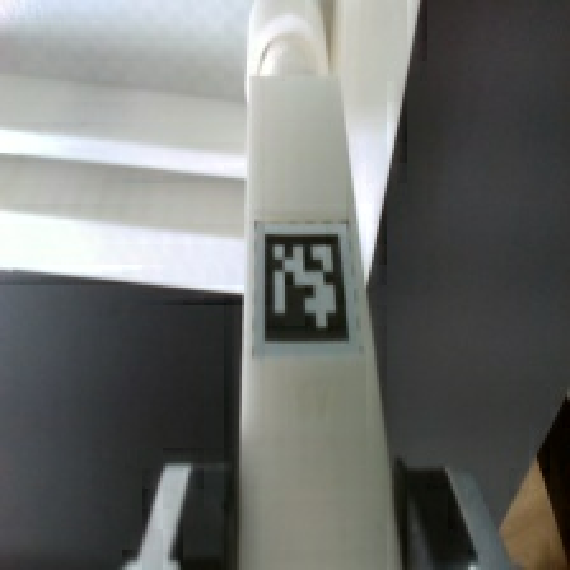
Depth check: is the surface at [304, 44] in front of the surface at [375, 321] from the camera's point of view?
Yes.
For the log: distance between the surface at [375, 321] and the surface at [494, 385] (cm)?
Roughly 9.6 centimeters in a straight line.
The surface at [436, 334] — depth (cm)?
Estimated at 26.0 centimeters.
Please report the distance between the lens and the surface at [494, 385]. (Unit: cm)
28.1 centimeters from the camera.
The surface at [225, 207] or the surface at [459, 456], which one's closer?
Should be the surface at [225, 207].
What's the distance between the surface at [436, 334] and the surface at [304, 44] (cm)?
My estimate is 15.2 centimeters.
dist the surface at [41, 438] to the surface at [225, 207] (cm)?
Roughly 20.2 centimeters in a straight line.
